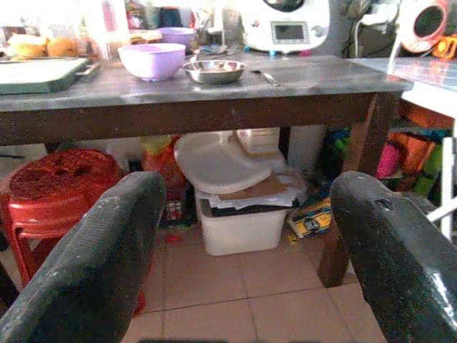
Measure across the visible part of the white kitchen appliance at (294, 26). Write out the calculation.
Actual size: about 27.0 cm
Opposite edges: (243, 26), (328, 26)
Apparent size = 328 - 243 = 85 px
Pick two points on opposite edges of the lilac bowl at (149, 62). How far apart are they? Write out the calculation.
Actual size: about 12.4 cm
Opposite edges: (123, 64), (183, 60)
Apparent size = sqrt((183 - 123)^2 + (64 - 60)^2) = 60 px
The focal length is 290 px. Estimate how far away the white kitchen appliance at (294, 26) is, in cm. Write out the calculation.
Distance from the camera = focal length * actual size / apparent size = 290 * 27.0 / 85 = 92.1 cm
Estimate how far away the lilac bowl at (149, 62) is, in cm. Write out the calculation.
Distance from the camera = focal length * actual size / apparent size = 290 * 12.4 / 60 = 59.9 cm
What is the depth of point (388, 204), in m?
0.073
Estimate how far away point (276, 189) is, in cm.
104.7
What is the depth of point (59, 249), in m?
0.060
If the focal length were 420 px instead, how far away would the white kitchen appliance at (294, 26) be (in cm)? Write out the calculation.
Distance from the camera = focal length * actual size / apparent size = 420 * 27.0 / 85 = 133.4 cm
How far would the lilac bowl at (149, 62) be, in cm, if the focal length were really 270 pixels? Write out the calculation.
Distance from the camera = focal length * actual size / apparent size = 270 * 12.4 / 60 = 55.8 cm
